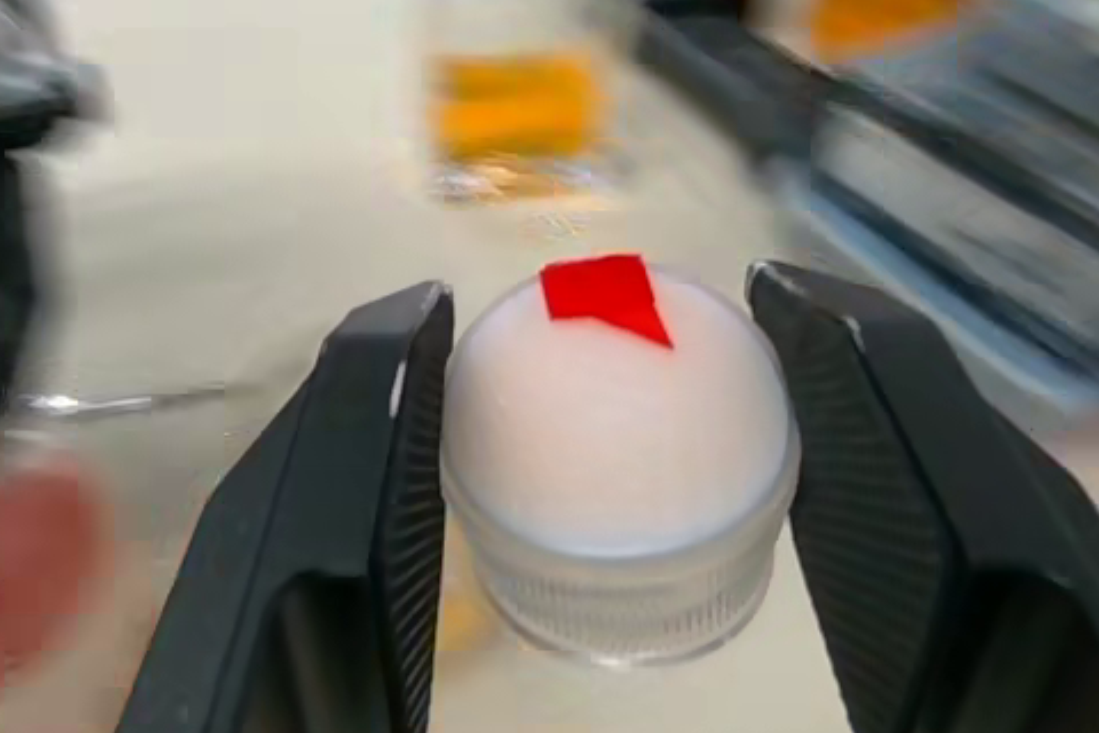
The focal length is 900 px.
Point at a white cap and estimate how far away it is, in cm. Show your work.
Location: (617, 427)
Opposite edges: (621, 255), (621, 660)
Size in the image = 660 - 255 = 405 px
Actual size ~ 3.8 cm
Depth = focal length * actual size / size in the image = 900 * 3.8 / 405 = 8.4 cm
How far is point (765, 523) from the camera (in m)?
0.078
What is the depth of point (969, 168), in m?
0.357
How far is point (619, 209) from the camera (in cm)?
47.0
